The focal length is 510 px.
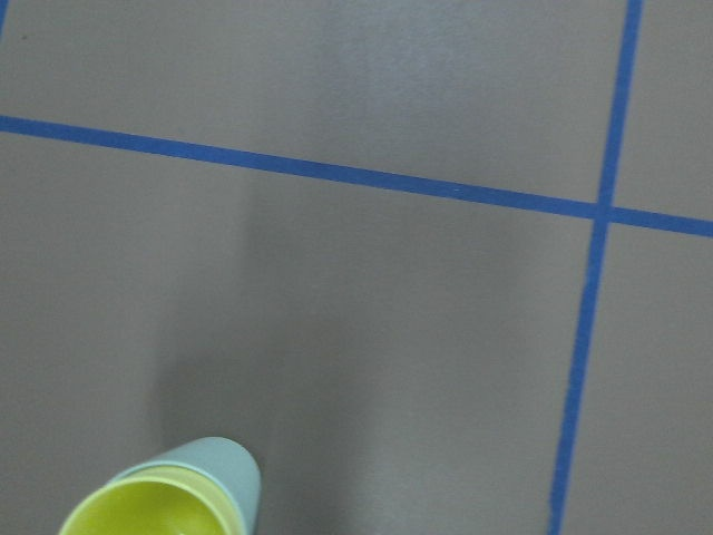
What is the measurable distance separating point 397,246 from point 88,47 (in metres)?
0.234

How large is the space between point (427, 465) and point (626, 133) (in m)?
0.241

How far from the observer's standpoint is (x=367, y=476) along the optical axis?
1.022ft

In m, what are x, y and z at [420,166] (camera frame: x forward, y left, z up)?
(0.322, -0.040, 0.062)

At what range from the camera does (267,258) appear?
1.044ft

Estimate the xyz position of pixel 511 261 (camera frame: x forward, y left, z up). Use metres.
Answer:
(0.319, -0.096, 0.002)

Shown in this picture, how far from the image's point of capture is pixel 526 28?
326 millimetres

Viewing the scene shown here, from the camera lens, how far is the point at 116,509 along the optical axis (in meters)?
0.232

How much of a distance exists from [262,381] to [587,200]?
23.1cm

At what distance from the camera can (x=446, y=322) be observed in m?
0.316

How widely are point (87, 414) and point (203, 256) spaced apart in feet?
0.389

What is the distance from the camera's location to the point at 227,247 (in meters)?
0.319

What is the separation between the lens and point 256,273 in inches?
12.51

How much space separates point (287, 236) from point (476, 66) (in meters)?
0.160

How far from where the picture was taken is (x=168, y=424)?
31.3 centimetres

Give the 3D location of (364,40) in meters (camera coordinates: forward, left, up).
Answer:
(0.326, -0.005, 0.142)

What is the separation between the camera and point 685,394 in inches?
12.38

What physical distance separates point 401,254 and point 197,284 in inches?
5.01
